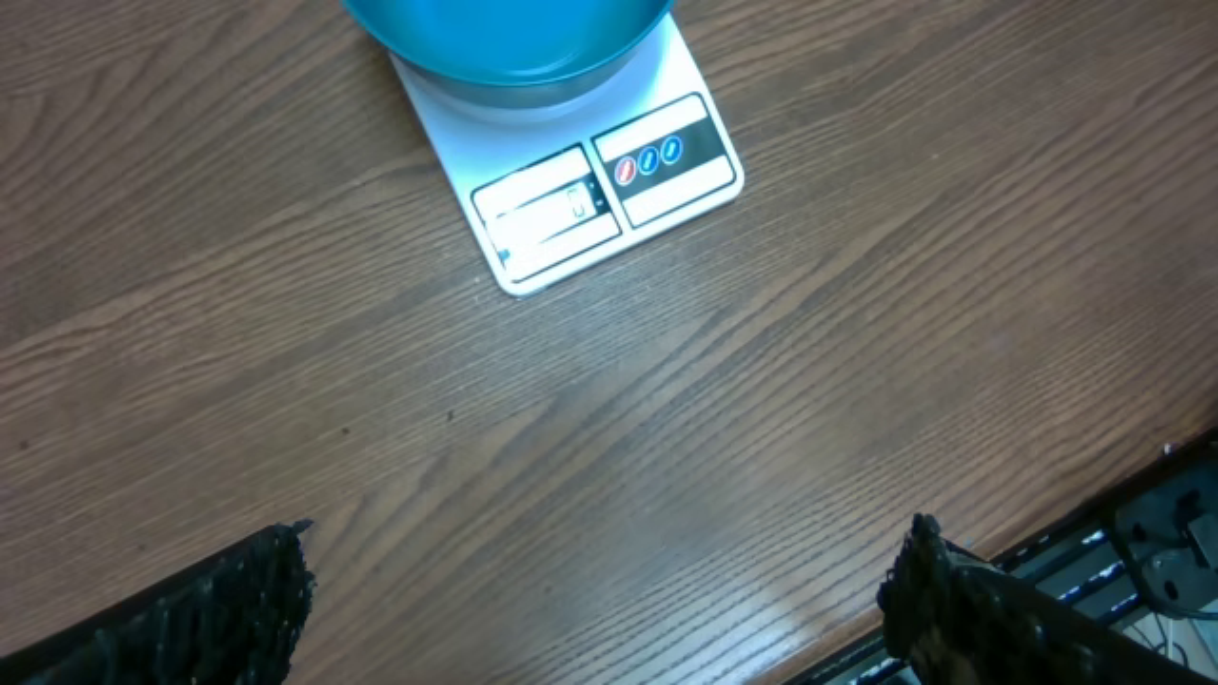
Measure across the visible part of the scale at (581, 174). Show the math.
Actual size ≈ 15.2 cm
Edges: (449, 181), (695, 66)
Size in pixels = sqrt((695 - 449)^2 + (181 - 66)^2) = 272 px
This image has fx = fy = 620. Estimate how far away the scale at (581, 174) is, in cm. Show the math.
Depth = focal length * actual size / size in pixels = 620 * 15.2 / 272 = 34.6 cm
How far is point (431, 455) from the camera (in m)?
0.344
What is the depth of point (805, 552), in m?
0.353
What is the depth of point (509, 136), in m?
0.336
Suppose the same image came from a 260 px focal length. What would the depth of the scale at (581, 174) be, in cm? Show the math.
Depth = focal length * actual size / size in pixels = 260 * 15.2 / 272 = 14.5 cm
